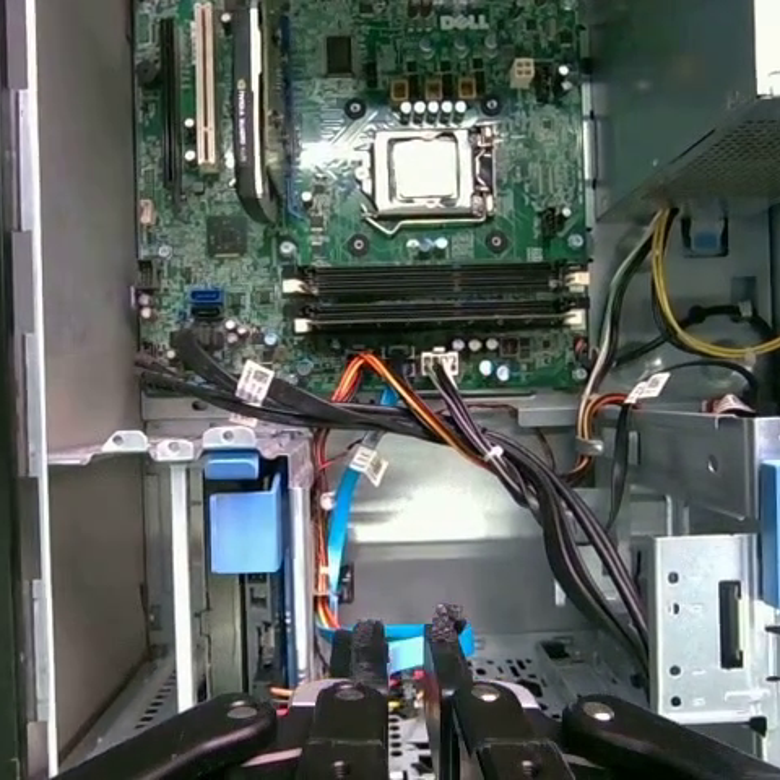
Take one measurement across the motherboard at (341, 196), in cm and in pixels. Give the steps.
Actual size ≈ 24.1 cm
Opposite edges: (138, 196), (582, 196)
Size in pixels = 582 − 138 = 444 px
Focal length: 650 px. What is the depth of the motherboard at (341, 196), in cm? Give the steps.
Depth = focal length × actual size / size in pixels = 650 × 24.1 / 444 = 35.3 cm
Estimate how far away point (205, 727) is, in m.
0.100
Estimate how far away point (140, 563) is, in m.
0.348
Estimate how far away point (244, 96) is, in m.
0.278
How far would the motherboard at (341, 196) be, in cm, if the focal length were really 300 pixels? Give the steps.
Depth = focal length × actual size / size in pixels = 300 × 24.1 / 444 = 16.3 cm
